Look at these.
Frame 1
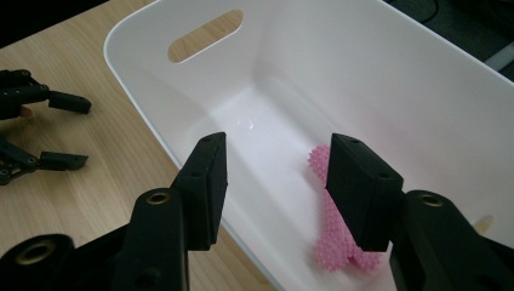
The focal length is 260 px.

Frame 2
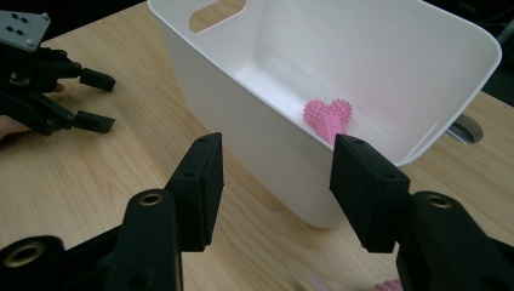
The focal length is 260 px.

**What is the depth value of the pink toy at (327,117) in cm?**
30

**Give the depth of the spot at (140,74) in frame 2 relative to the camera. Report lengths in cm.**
39

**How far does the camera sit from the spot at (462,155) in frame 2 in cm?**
31

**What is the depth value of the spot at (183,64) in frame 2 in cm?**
24

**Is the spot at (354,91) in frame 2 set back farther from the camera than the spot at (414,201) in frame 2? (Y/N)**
Y

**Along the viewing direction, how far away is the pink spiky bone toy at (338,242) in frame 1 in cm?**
22

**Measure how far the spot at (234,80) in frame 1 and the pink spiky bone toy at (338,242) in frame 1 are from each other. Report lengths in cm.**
20

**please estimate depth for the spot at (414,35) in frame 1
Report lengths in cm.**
18

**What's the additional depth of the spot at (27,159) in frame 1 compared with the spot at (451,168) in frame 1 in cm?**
3

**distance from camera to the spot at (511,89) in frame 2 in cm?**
124

